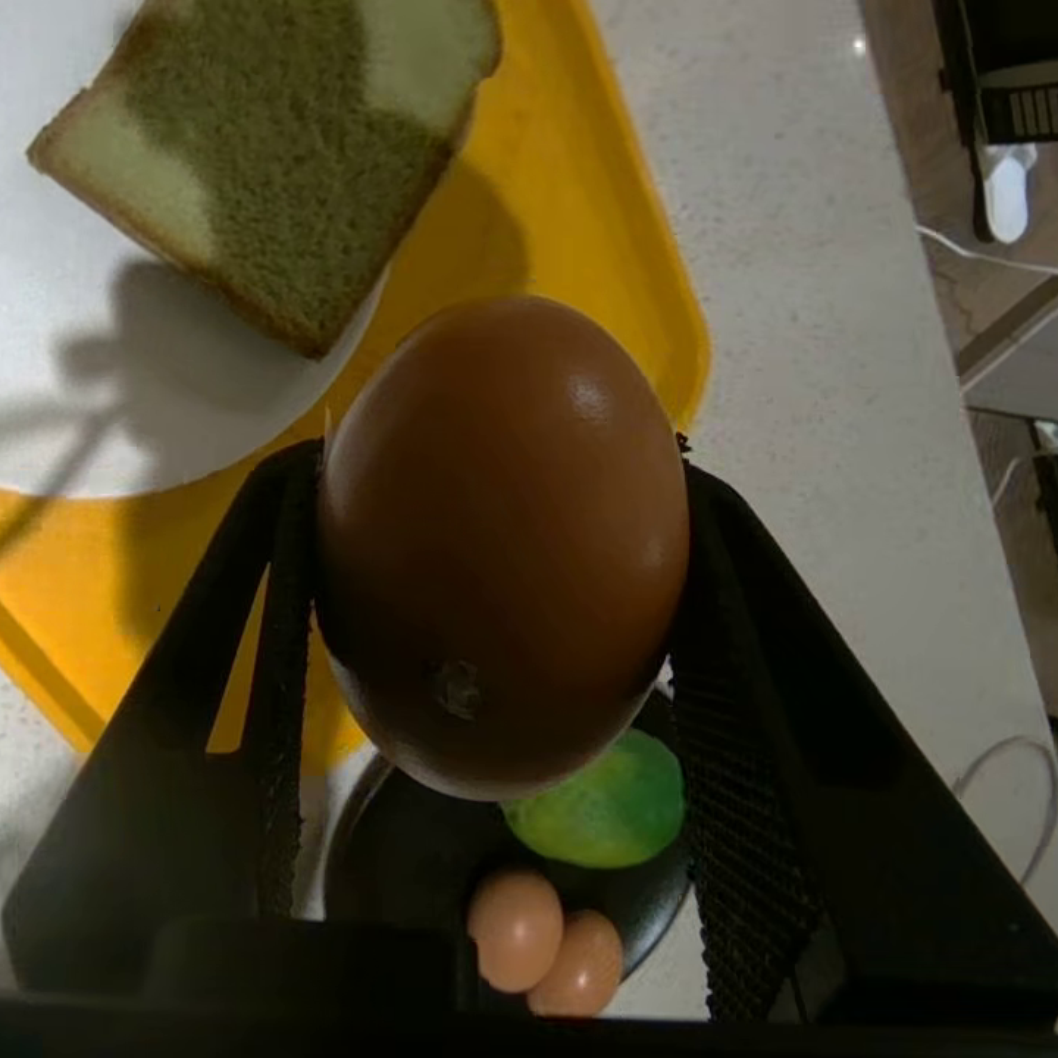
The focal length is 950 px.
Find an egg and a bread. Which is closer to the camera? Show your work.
Egg: pixel (516, 920), depth ≈ 41.4 cm
Bread: pixel (254, 141), depth ≈ 28.7 cm
Compare the depths: 28.7 < 41.4
Closer to the camera: bread
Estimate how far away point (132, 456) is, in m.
0.32
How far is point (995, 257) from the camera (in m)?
1.61
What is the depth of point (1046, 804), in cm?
62.6
